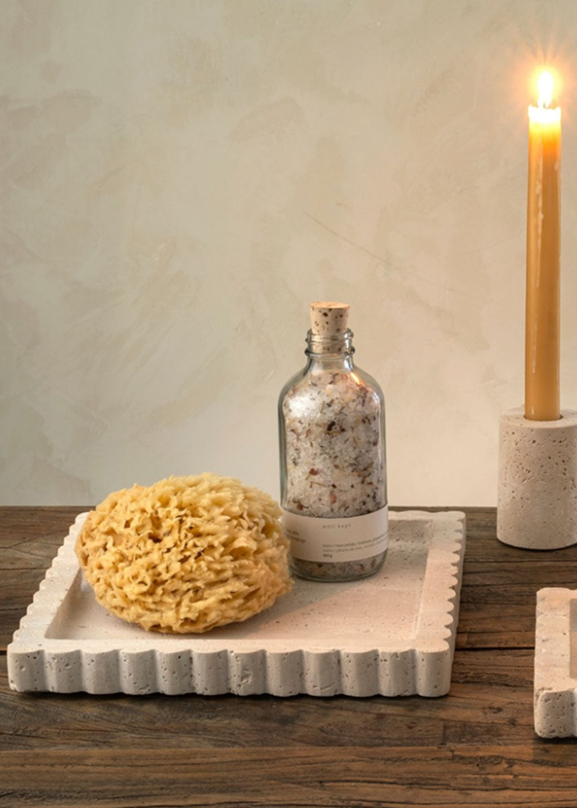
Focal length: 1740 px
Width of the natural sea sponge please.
~11.2cm
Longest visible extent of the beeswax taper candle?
~21.4cm
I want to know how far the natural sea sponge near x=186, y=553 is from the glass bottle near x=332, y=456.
~12.0cm
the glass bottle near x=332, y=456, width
~5.9cm
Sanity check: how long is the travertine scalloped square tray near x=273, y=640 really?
~23.7cm
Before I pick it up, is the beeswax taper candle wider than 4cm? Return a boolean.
false
